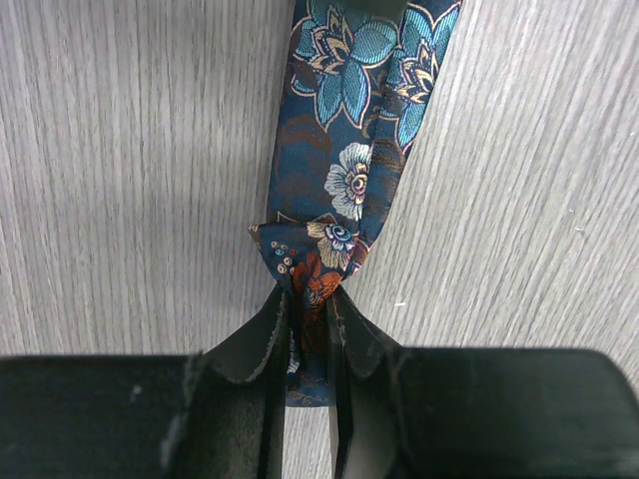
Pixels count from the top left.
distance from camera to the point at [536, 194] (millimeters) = 136
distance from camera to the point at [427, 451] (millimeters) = 33
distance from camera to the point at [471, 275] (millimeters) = 149
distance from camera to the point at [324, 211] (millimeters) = 126
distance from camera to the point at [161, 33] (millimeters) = 119
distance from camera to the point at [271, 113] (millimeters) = 128
